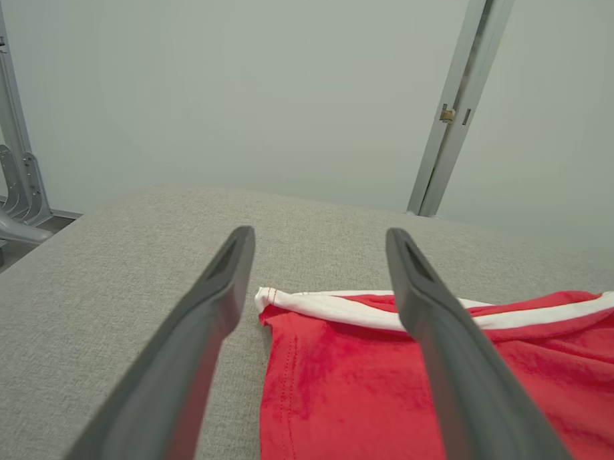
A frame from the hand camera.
nearer of point (x=294, y=416) and point (x=598, y=195) = point (x=294, y=416)
nearer of point (x=497, y=71) and point (x=496, y=221) = point (x=497, y=71)
nearer of point (x=18, y=356) and point (x=492, y=23) = point (x=18, y=356)
distance from camera to point (x=37, y=87) (centimeters) = 73.9
point (x=18, y=356) to point (x=492, y=23) dist (centimeters) = 83.8
range point (x=496, y=221) to point (x=598, y=195) (centimeters) = 23.6
